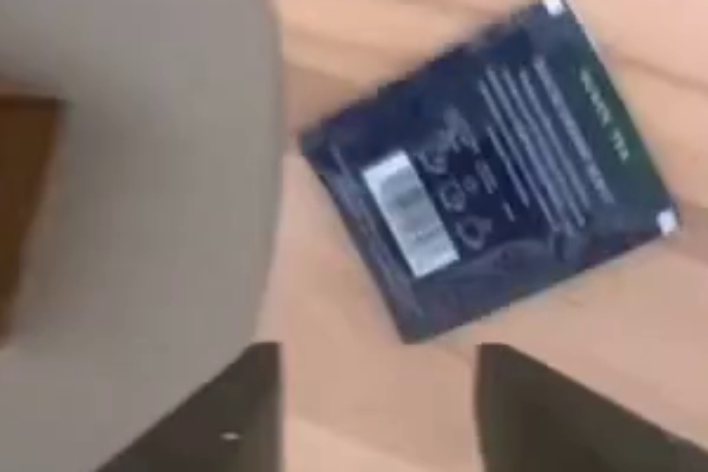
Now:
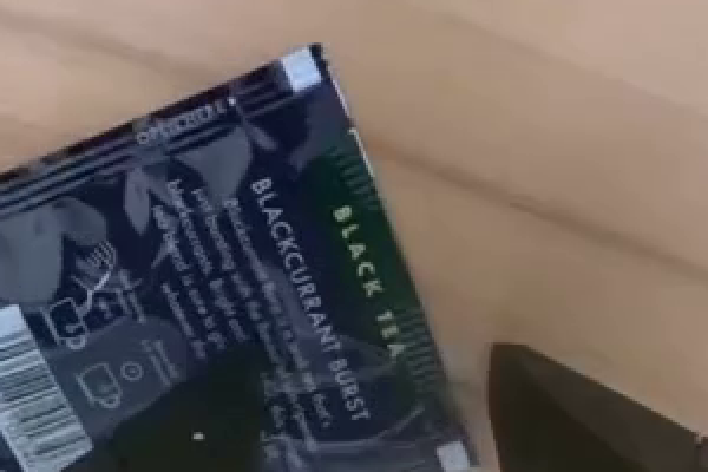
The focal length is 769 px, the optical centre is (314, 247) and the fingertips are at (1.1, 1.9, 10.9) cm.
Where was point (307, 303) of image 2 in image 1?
[571, 131]
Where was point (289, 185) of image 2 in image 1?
[554, 65]
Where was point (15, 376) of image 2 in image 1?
[404, 193]
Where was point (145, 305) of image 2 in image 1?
[478, 143]
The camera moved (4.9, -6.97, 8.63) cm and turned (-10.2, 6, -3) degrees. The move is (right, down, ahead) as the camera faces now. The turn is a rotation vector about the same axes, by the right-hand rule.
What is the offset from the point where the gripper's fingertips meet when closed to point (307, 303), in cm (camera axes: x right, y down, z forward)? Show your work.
Match in image 1: (571, 131)
Lens distortion: small
Without the rotation = (571, 131) rotated by (10.2, -6, 3) degrees = (502, 3)
Disparity in y = 3 - 303 = -300 px
Pixels from centre = 3 - 247 = -244 px
Depth = (focal length * move down - pixels from centre * move ahead) / disparity = (769 * (-6.97) - (-244) * 8.63) / (-300) = (-5359.93 - (-2105.72)) / (-300) = -3254.21 / (-300) = 10.8 cm
Right of the camera = (x - centre x) * depth / focal length = (307 - 314) * 10.8 / 769 = -0.1 cm
Down from the camera = (y - centre y) * depth / focal length = (303 - 247) * 10.8 / 769 = 0.8 cm
Offset = (right, down, depth) - fingertips = (-0.1, 0.8, 10.8) - (1.1, 1.9, 10.9) = (-1.2, -1.1, -0.1) cm
If I closed now, would that point be between the fingertips? maybe
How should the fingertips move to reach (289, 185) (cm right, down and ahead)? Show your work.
Match in image 1: (554, 65)
Lens distortion: small
Without the rotation = (554, 65) rotated by (10.2, -6, 3) degrees = (492, -69)
Disparity in y = -69 - 185 = -254 px
Pixels from centre = -69 - 247 = -316 px
Depth = (focal length * move down - pixels from centre * move ahead) / disparity = (769 * (-6.97) - (-316) * 8.63) / (-254) = (-5359.93 - (-2727.08)) / (-254) = -2632.85 / (-254) = 10.4 cm
Right of the camera = (x - centre x) * depth / focal length = (289 - 314) * 10.4 / 769 = -0.3 cm
Down from the camera = (y - centre y) * depth / focal length = (185 - 247) * 10.4 / 769 = -0.8 cm
Offset = (right, down, depth) - fingertips = (-0.3, -0.8, 10.4) - (1.1, 1.9, 10.9) = (-1.4, -2.7, -0.5) cm
If I closed now, would that point be between the fingertips? no
